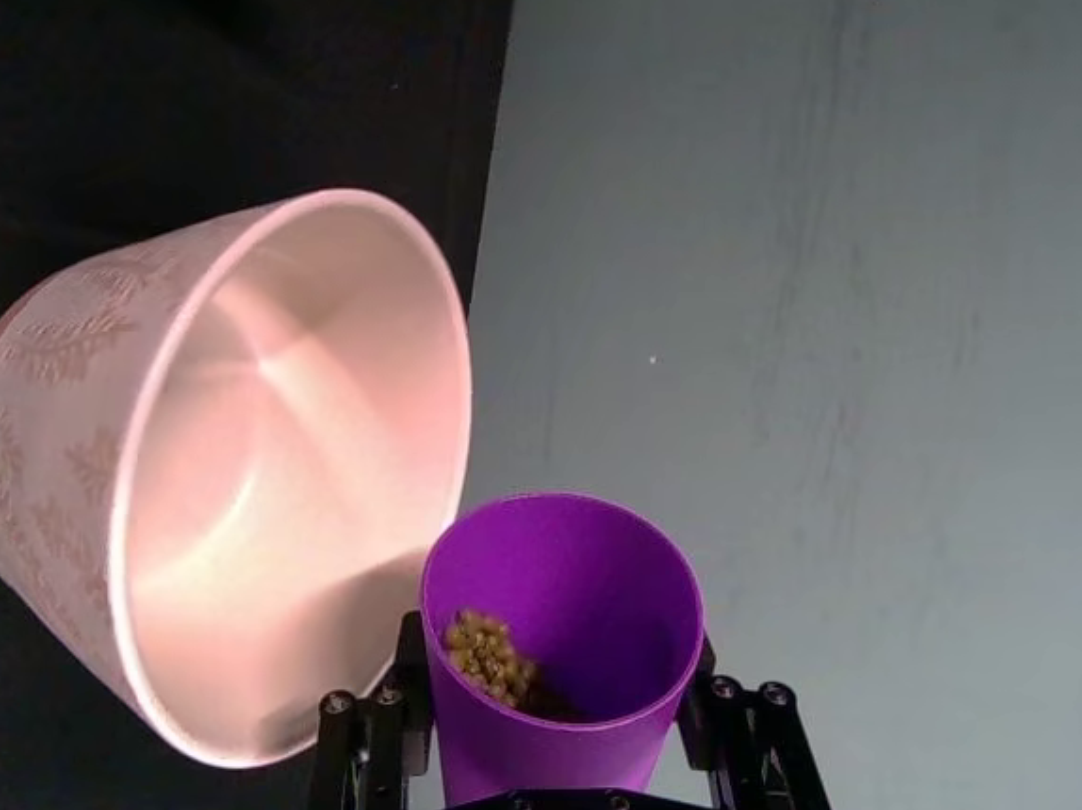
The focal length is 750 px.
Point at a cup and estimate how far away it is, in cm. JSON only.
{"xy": [594, 590], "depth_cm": 15.6}
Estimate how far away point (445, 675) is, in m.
0.126
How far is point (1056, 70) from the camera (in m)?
0.445
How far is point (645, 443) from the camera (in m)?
0.616
